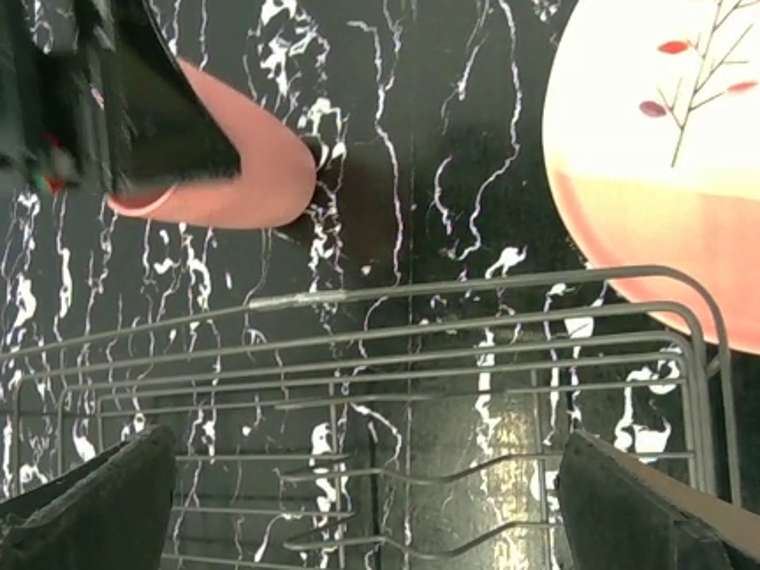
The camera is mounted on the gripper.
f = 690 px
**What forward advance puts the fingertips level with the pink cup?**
8.7 inches along the approach axis.

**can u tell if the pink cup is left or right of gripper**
Going by the photo, left.

